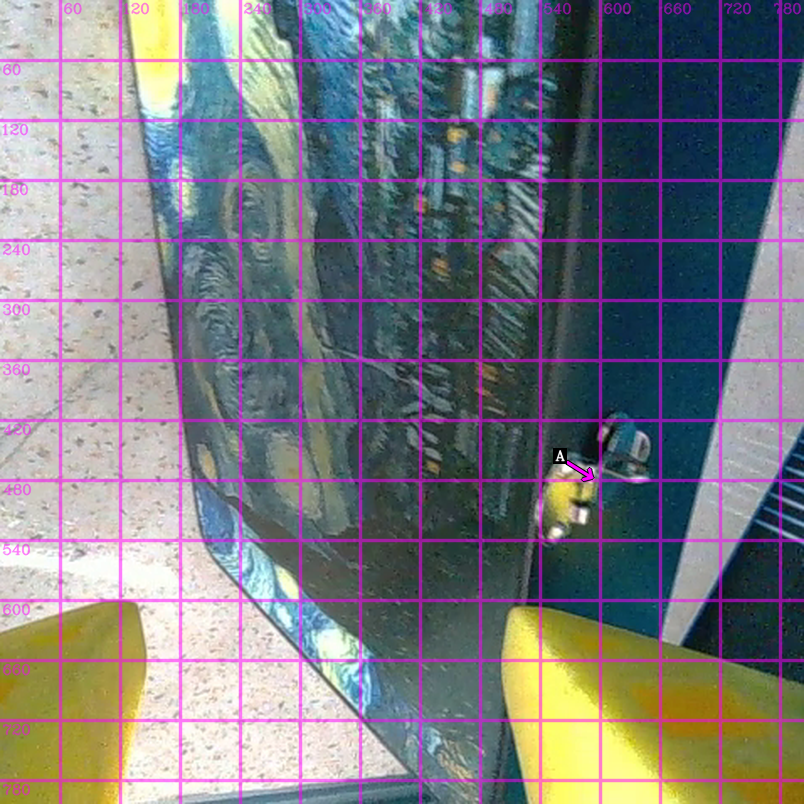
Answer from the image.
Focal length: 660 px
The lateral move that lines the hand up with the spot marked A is 5.7 centimeters right.
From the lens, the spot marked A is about 13.8 centimeters away.
